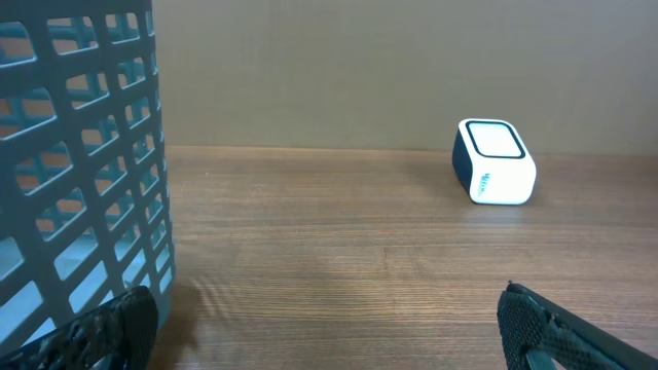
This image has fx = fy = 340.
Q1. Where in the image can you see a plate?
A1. Not found

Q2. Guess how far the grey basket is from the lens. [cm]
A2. 15.9 cm

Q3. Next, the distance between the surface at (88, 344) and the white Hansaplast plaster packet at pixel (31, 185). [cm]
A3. Not in frame

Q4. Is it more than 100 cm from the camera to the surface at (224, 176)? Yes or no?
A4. No

